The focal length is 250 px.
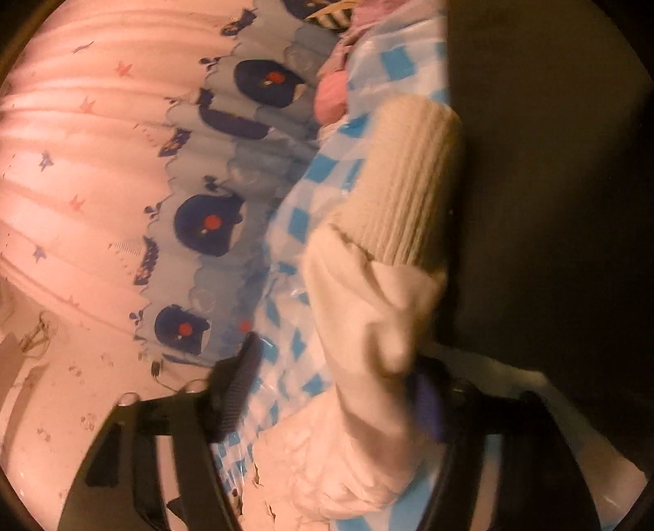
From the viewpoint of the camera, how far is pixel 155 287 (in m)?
0.747

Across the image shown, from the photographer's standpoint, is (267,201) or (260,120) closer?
(260,120)

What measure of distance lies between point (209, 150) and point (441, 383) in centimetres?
75.8

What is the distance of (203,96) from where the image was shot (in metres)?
0.525

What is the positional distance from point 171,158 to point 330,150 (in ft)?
1.738

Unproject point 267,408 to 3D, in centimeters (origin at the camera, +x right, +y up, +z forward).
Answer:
(-14.1, -33.6, 51.7)

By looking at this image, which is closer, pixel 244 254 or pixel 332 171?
pixel 332 171

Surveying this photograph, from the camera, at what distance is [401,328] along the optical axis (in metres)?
0.090

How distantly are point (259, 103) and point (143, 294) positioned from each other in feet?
2.457

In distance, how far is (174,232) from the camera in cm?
71.0

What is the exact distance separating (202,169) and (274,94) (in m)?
0.305

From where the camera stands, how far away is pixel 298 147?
0.585m

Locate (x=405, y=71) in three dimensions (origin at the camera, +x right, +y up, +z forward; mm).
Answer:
(109, 274, 266)

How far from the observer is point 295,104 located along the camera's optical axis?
60.9cm

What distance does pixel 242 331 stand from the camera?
2.824ft

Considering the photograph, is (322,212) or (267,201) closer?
(322,212)

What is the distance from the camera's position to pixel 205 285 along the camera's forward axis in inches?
31.11
